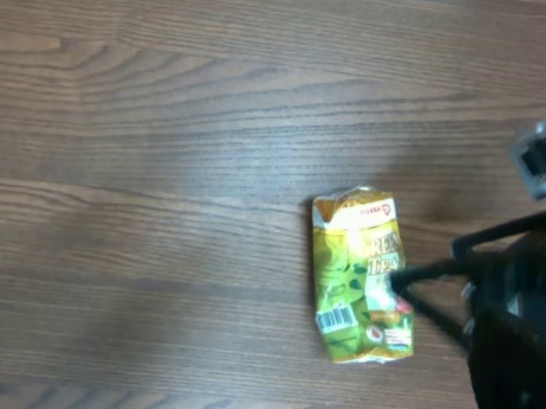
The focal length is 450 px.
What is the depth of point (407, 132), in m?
0.404
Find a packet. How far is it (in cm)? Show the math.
Position in the image: (365, 316)
Opposite edges: (345, 192), (371, 361)
Size in the image = sqrt((371 - 345)**2 + (361 - 192)**2) = 171 px
Real size ~ 12.9 cm
Depth = focal length * real size / size in the image = 450 * 12.9 / 171 = 33.9 cm
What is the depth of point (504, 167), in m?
0.410
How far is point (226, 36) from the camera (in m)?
0.396
